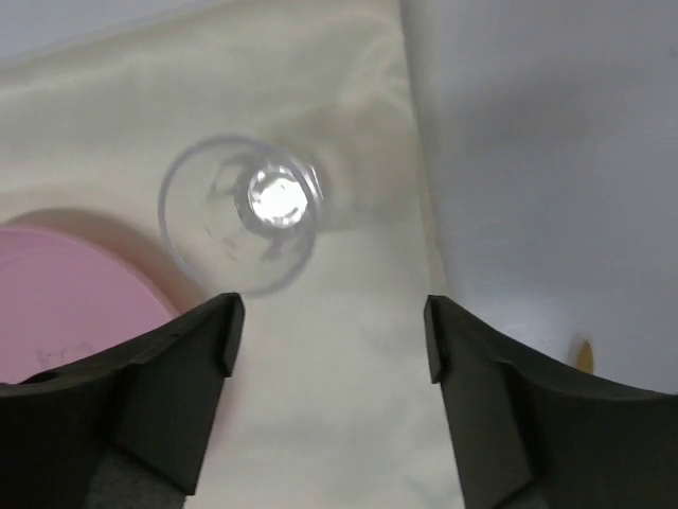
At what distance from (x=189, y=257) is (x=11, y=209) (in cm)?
10.8

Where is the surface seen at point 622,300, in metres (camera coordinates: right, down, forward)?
(0.149, 0.027, 0.224)

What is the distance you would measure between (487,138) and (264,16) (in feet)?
0.408

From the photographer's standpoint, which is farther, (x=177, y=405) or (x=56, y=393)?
(x=177, y=405)

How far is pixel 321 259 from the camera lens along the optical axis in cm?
23.1

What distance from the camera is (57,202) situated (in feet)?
0.765

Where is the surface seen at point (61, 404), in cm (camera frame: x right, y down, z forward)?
(-4.3, 2.3, 6.1)

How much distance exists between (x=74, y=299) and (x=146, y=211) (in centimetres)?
7.7

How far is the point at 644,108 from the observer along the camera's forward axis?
19.7 cm

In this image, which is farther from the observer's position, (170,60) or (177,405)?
(170,60)

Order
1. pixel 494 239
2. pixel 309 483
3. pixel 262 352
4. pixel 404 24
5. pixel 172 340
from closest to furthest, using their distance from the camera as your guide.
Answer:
pixel 172 340
pixel 404 24
pixel 494 239
pixel 262 352
pixel 309 483

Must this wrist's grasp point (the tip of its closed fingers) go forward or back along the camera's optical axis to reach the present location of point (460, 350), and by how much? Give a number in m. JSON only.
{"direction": "back", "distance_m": 0.038}

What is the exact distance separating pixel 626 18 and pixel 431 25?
8.8 cm

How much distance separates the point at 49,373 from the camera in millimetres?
81

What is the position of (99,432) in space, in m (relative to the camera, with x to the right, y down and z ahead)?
(-0.043, 0.031, 0.070)

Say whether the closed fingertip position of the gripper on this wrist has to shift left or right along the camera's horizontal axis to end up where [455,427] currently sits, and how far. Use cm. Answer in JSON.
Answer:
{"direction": "right", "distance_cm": 3.6}

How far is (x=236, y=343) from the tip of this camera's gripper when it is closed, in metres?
0.041

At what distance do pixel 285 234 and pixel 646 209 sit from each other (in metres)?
0.188

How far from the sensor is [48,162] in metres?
0.228

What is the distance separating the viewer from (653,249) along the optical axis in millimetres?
215

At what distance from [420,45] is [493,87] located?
1.61 inches

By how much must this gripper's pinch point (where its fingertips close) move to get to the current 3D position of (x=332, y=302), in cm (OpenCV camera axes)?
(-0.4, 1.0, 8.9)

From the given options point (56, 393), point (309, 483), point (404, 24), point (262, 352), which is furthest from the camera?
point (309, 483)

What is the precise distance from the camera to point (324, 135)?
0.696 feet

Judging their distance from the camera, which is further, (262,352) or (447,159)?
(262,352)

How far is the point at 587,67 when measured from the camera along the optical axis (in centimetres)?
19.5

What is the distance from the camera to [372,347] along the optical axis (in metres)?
0.244
